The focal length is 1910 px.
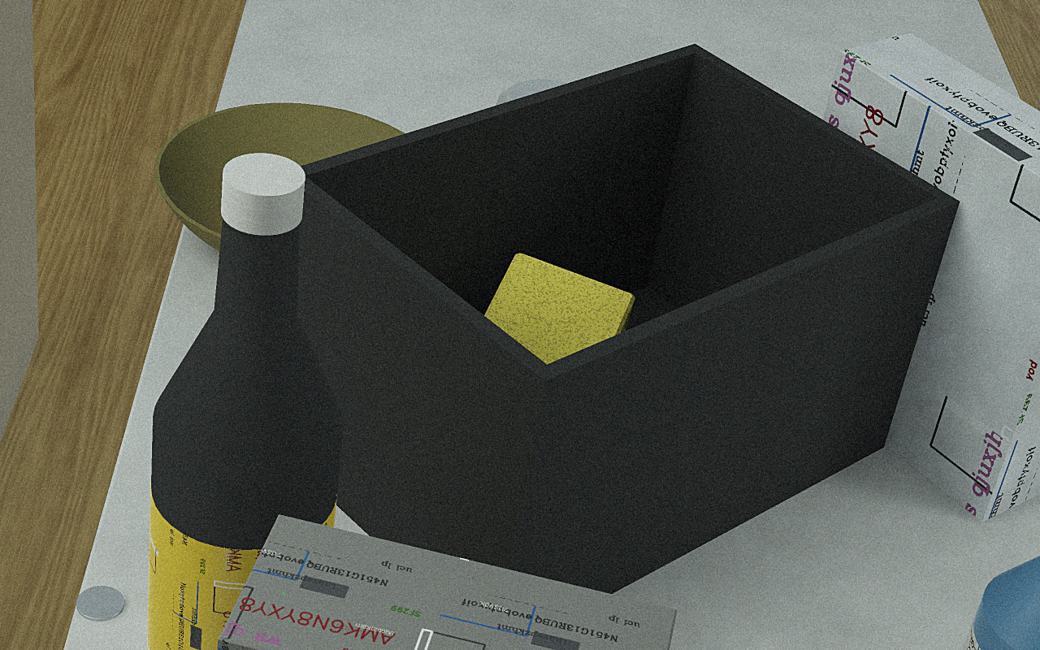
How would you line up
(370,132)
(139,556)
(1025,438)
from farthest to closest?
(370,132) > (1025,438) > (139,556)

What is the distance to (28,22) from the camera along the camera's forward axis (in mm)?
2297

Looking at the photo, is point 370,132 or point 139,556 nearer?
point 139,556

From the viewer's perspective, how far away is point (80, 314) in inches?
104.17

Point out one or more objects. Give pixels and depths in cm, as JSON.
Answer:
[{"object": "coin", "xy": [100, 603], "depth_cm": 92.7}]

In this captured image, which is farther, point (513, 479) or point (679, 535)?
point (679, 535)

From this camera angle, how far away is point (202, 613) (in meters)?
0.778

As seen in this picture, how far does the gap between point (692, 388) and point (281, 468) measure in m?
0.262

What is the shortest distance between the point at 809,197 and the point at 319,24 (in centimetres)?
51.3

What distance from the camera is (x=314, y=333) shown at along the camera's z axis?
3.195 ft

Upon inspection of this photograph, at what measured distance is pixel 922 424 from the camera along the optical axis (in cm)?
108.7

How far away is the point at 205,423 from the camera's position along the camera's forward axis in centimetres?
73.3

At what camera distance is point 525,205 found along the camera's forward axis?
1086 mm

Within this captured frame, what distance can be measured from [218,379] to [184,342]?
1.278 feet

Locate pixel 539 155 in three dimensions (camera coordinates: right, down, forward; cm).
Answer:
(1.1, -9.5, 107.1)

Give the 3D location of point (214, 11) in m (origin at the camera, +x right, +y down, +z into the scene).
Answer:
(-0.550, -0.564, 3.437)

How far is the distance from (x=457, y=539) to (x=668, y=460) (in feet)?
0.368

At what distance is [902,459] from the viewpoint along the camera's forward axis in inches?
43.62
